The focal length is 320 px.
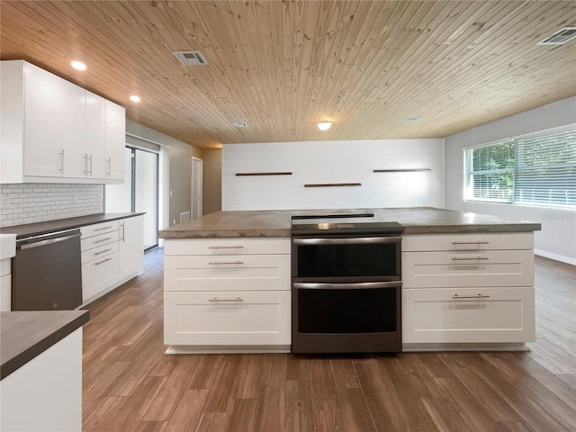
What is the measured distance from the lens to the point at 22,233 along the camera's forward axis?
235cm

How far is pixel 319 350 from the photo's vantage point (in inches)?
81.4

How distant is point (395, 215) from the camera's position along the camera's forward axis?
264cm

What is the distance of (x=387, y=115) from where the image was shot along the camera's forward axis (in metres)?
5.11

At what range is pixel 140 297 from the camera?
342 centimetres

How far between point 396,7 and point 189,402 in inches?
107

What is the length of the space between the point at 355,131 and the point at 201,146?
403 centimetres

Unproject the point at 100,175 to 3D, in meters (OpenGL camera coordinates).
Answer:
(-2.15, 0.46, -3.63)

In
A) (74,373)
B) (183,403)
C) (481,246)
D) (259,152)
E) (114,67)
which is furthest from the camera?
(259,152)

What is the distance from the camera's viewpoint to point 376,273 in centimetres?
204

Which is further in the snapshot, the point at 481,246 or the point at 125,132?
the point at 125,132

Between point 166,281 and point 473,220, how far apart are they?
2.14 meters

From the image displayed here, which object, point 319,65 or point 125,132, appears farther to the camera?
point 125,132

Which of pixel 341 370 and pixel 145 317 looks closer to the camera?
pixel 341 370

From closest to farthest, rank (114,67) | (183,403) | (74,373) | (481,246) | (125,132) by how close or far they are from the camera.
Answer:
(74,373) → (183,403) → (481,246) → (114,67) → (125,132)

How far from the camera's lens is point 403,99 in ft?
13.8

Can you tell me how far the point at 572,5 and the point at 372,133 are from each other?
4.57 meters

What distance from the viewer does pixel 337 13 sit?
2.15m

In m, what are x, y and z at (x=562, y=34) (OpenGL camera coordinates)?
(2.19, 1.45, -2.53)

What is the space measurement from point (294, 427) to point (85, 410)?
1069 mm

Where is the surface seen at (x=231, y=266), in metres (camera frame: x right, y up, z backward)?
(-0.37, -0.34, -2.10)

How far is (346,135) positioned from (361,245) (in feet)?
17.3

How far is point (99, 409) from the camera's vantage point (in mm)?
1630
